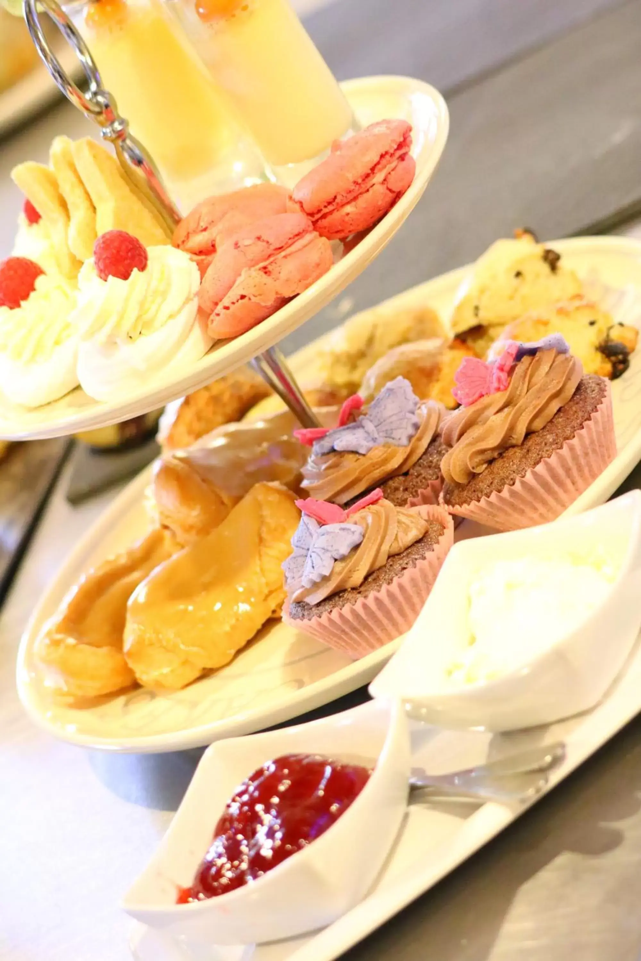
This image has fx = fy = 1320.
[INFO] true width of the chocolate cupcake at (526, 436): 66 millimeters
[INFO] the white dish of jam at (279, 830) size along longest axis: 91 millimeters
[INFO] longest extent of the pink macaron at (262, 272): 45 millimeters
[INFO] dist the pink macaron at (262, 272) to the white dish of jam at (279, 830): 178 millimeters
